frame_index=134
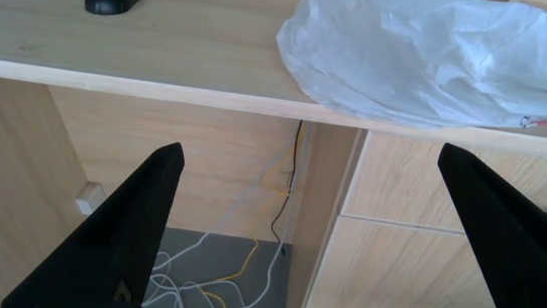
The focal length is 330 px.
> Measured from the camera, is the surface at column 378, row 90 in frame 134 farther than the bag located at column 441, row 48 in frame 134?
yes
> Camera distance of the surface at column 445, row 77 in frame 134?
24.0 centimeters
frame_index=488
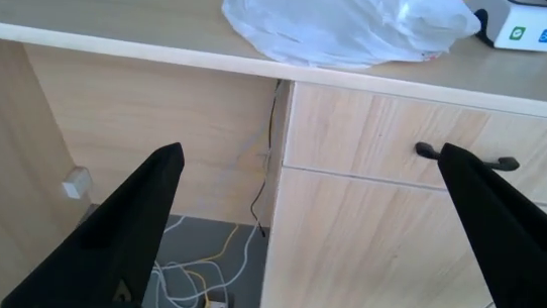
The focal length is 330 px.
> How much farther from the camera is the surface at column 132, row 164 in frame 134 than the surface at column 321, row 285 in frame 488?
50.7 centimeters
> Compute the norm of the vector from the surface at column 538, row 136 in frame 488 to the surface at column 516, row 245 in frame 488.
30.9 centimeters
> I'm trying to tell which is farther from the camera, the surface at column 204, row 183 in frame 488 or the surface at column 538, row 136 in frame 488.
the surface at column 204, row 183 in frame 488
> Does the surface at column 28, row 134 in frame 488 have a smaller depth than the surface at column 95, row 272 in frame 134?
no
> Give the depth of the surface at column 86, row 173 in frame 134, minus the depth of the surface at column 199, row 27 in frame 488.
74.7 centimeters
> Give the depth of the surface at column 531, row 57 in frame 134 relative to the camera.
21.9 centimeters
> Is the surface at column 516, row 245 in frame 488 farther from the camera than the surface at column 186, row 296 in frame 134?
no
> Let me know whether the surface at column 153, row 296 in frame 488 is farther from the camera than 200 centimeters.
no
